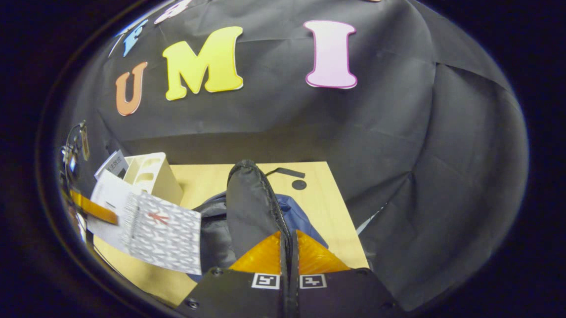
Q1. Is the point at (405,220) further away from the camera than the point at (366,86)?
A1. yes

Q2. Could you estimate how far the point at (371,258) is from the camera in centimeters?
A2. 73.9

Q3. what's the gap in depth from the point at (264,268) to the point at (374,117)
I need it in centimeters.
A3. 47.3

